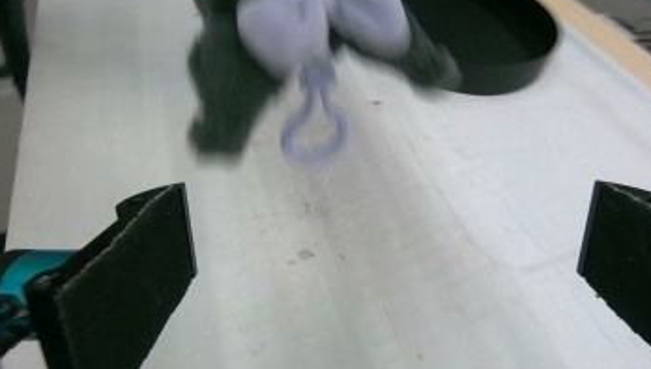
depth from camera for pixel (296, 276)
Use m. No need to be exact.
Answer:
0.23 m
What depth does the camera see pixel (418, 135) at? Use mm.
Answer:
304 mm
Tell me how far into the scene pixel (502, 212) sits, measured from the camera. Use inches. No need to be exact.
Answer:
10 in
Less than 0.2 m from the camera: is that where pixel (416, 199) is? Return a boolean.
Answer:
False
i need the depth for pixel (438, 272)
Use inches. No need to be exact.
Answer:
9 in
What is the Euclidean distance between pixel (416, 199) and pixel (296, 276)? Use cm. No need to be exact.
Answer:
9 cm
